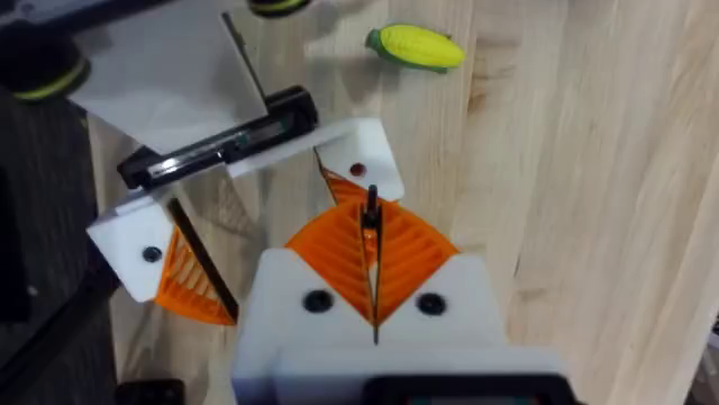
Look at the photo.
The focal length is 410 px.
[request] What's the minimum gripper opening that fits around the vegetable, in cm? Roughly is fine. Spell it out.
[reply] three centimetres
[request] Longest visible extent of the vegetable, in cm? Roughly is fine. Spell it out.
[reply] nine centimetres
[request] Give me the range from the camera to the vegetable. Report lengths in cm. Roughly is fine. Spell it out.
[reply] thirty-six centimetres
